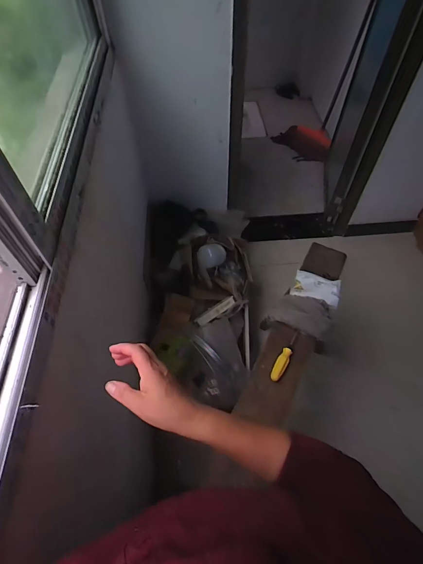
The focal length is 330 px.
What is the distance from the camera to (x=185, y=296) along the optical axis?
1.329m

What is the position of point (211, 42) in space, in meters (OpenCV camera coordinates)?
(0.001, -0.734, 1.012)

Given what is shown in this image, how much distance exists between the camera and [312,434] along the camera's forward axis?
1.614m

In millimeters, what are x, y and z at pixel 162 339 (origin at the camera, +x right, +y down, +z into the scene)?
(-173, 202, 1160)

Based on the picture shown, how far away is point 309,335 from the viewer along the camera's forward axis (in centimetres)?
96.7

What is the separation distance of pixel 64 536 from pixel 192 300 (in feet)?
2.749

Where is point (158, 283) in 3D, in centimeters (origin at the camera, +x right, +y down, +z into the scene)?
(-22.1, 0.5, 137.3)

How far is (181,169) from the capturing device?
136.0 centimetres

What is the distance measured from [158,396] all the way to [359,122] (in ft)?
4.031

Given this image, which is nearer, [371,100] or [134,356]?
[134,356]

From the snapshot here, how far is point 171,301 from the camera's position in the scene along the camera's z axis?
132.4 cm

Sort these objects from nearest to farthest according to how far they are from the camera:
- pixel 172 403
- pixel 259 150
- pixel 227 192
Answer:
pixel 172 403 < pixel 227 192 < pixel 259 150

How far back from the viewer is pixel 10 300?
0.541 meters

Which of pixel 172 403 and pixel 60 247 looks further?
pixel 60 247

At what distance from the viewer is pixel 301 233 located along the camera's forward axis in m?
1.666

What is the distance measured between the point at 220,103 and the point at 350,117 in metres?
0.578

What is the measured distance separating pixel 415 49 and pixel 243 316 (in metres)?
0.906

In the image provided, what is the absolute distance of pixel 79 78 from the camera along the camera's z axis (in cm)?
80.3

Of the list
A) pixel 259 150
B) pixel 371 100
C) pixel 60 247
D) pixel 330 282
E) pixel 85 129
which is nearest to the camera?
pixel 60 247

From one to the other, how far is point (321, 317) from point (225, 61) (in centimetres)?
82.7

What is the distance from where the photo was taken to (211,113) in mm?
1150

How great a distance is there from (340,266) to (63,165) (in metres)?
0.747

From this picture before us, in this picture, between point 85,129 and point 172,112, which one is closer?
point 85,129
